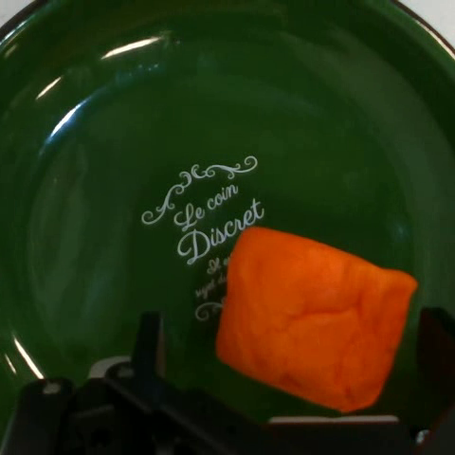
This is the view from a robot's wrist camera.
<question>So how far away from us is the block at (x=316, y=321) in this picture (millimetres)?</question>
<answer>173</answer>
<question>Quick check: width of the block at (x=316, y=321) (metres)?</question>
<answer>0.056</answer>
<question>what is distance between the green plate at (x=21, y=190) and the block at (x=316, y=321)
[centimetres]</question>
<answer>12.8</answer>
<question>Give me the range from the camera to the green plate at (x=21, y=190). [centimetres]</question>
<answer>23.1</answer>
